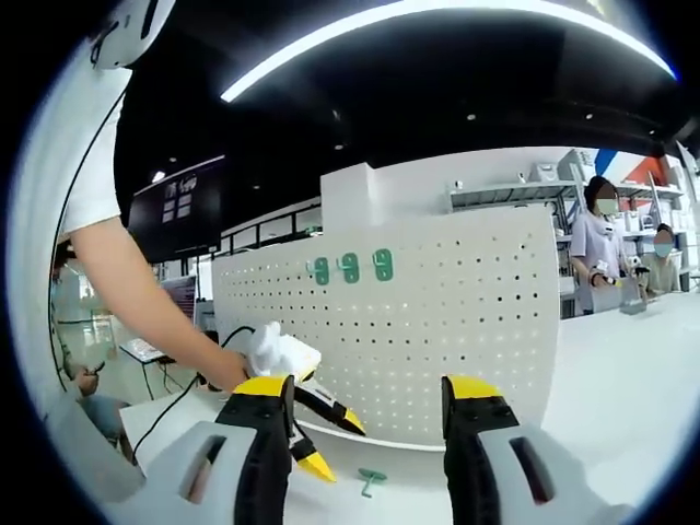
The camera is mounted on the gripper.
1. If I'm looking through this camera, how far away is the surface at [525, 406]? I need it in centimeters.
Roughly 23.3 centimeters from the viewpoint.
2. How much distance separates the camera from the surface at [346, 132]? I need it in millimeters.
The camera is 2448 millimeters from the surface at [346, 132].
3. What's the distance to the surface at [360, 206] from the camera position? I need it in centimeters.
Approximately 287.1 centimeters.
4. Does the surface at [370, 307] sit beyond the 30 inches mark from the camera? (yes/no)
no
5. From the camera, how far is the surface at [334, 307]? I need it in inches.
Roughly 14.1 inches from the viewpoint.
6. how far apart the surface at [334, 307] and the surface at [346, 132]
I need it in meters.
About 2.698 meters apart.
